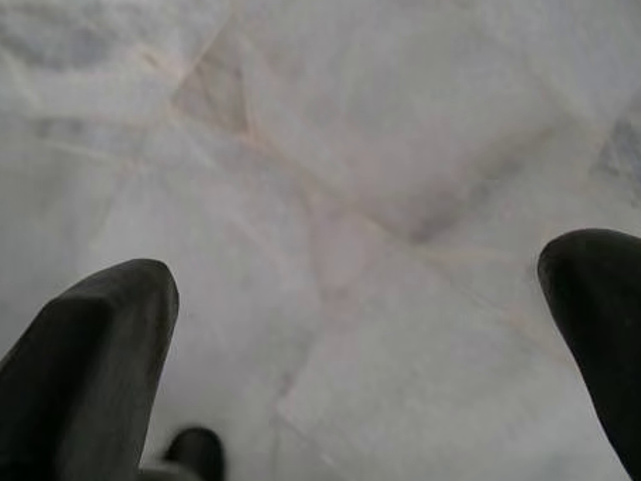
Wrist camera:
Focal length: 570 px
How much deeper does the surface at column 238, row 7 sit in the image than the surface at column 101, row 348, in cm? Tell me briefly.
The surface at column 238, row 7 sits 62.2 centimetres further back.
When you look at this picture and think about how far things are from the camera, which would you say is nearer, the surface at column 379, row 280 or the surface at column 128, row 299? Tell me briefly.
Should be the surface at column 128, row 299.
Estimate the true distance between the surface at column 384, row 198 and the surface at column 101, row 348. I need it in cm. Tell me briefly.
Somewhere around 62.2 centimetres.
Any idea how far the surface at column 238, row 7 is from the surface at column 379, row 280, in cm? Tell me briefly.
The distance is about 36.7 centimetres.
Distance from the surface at column 128, row 299 to the surface at column 198, row 77, in cm? Tell me briefly.
My estimate is 63.8 centimetres.
